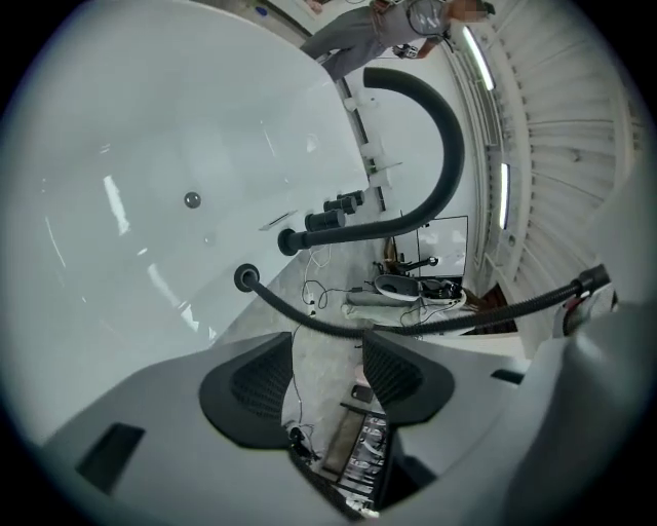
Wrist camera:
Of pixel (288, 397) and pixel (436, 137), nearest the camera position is pixel (288, 397).
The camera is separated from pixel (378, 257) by 318 centimeters.
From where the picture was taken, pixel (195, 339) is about 16 centimeters away.
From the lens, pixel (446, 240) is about 236 centimeters away.
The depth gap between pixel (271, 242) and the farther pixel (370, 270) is 235 centimeters.
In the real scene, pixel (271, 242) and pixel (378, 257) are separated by 312 centimeters, point to point.
